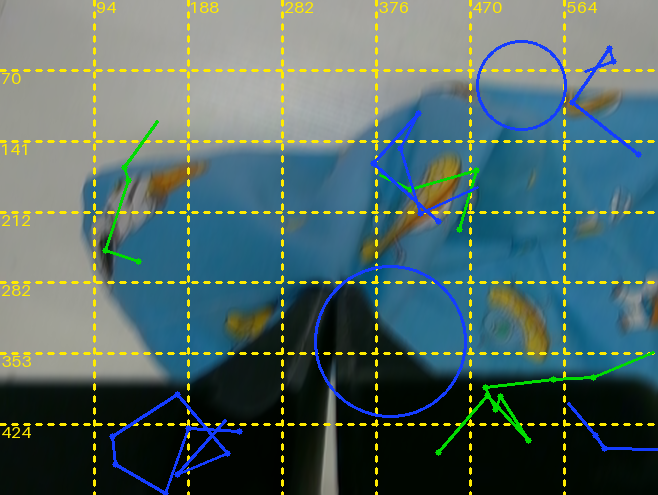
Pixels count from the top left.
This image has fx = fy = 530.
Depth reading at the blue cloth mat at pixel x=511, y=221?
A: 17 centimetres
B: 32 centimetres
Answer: B
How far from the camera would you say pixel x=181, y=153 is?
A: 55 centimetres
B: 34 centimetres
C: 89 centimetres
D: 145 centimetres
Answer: B
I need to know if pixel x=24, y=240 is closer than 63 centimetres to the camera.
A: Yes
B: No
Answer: A
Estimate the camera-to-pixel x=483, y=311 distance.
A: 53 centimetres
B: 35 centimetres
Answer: B
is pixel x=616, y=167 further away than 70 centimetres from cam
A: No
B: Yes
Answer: A
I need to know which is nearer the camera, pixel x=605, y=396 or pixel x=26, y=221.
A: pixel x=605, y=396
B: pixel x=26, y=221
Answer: A
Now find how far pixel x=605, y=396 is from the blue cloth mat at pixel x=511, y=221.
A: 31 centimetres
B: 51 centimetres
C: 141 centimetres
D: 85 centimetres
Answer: A
